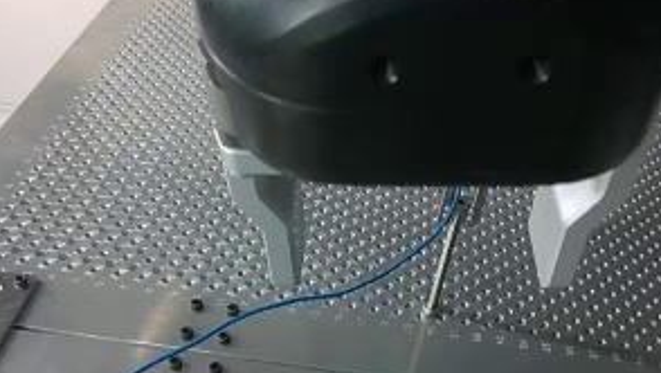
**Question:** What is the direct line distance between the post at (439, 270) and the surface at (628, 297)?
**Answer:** Roughly 0.201 m.

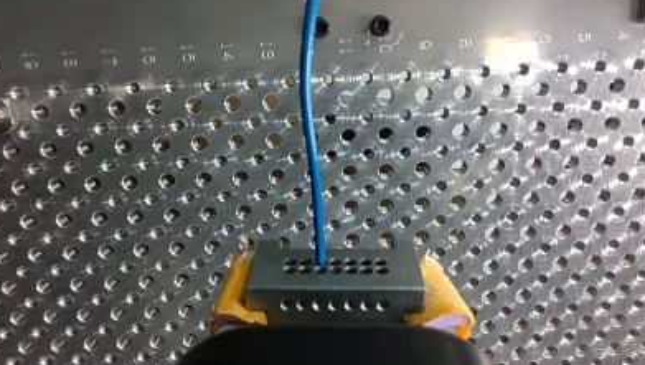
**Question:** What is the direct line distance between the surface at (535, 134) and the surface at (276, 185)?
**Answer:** Roughly 0.142 m.

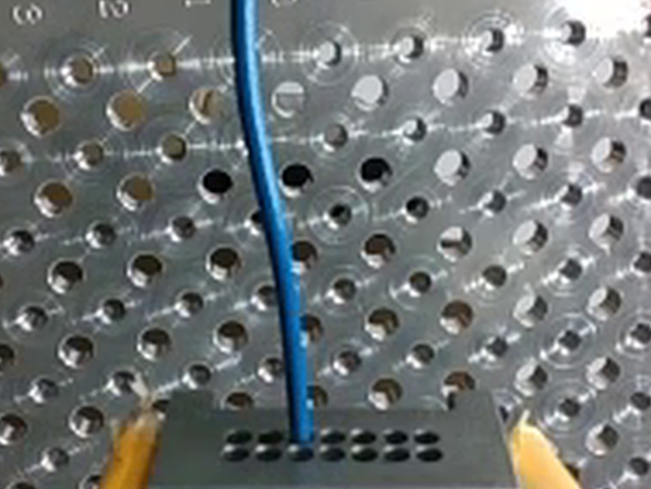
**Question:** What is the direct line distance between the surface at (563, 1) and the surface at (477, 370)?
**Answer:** Roughly 0.097 m.

